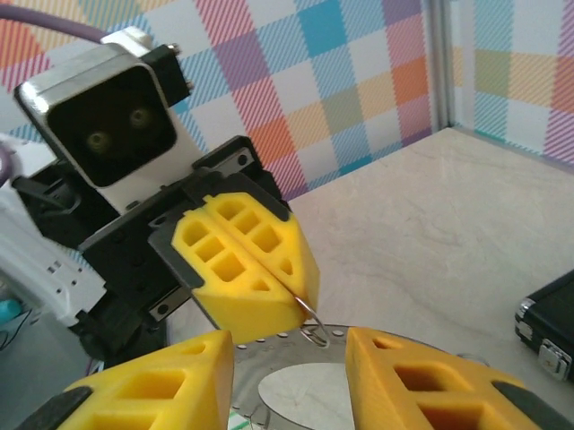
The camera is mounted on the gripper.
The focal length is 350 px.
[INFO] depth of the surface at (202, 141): 72 cm
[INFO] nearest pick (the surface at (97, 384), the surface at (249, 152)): The surface at (97, 384)
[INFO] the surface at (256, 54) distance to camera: 68 cm
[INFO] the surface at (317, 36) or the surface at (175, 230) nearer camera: The surface at (175, 230)
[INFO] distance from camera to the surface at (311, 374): 44 cm
